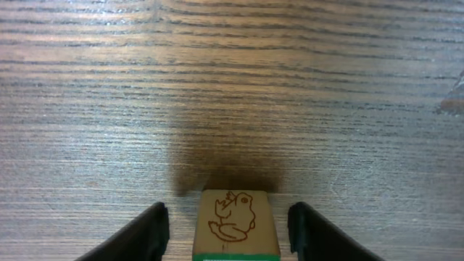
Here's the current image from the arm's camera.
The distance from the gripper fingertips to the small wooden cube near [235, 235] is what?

1.4 centimetres

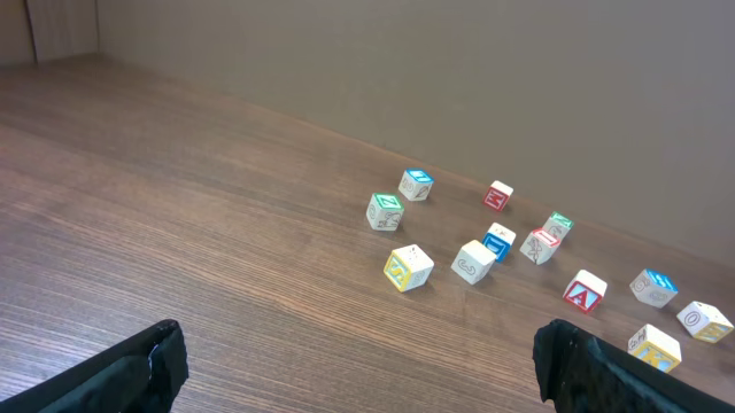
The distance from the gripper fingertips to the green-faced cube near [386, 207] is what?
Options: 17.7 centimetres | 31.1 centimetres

31.1 centimetres

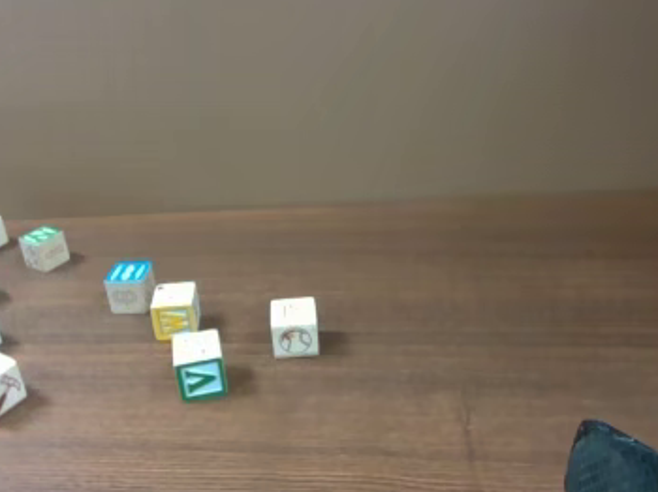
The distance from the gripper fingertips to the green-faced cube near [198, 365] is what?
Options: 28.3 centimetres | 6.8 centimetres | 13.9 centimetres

28.3 centimetres

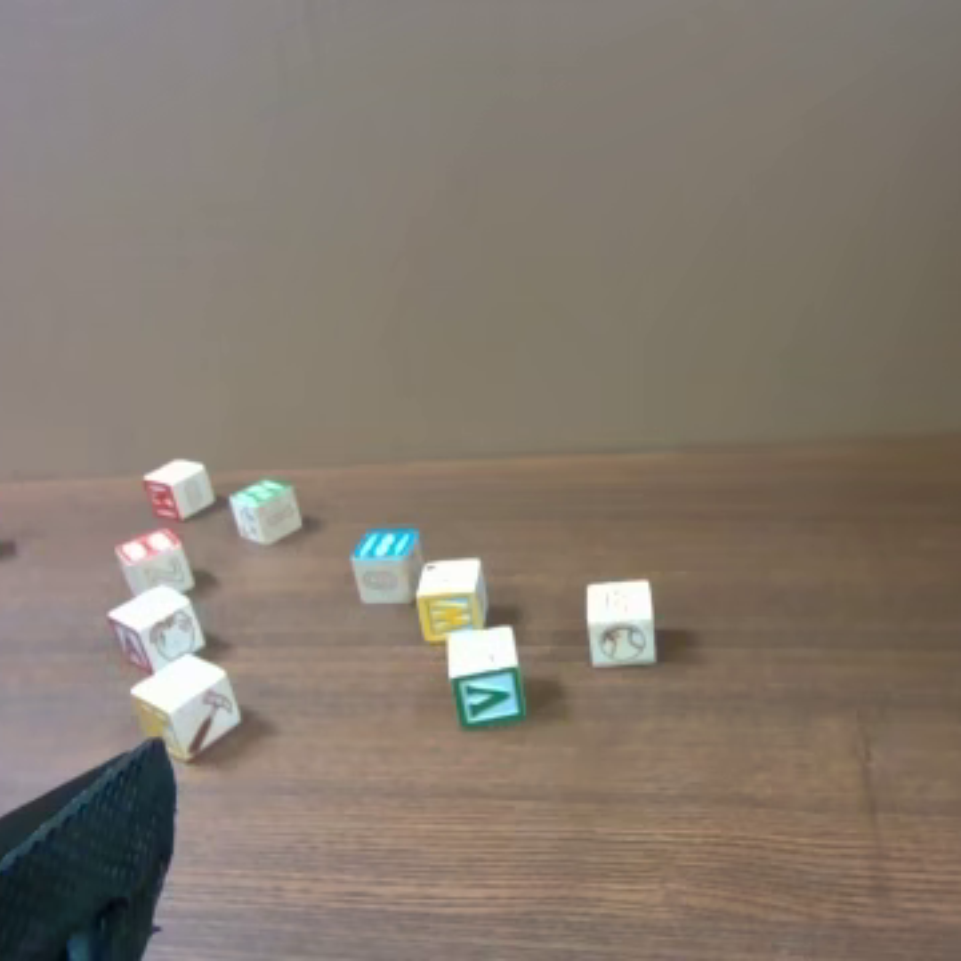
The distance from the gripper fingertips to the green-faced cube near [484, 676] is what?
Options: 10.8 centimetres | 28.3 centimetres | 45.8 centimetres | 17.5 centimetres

28.3 centimetres

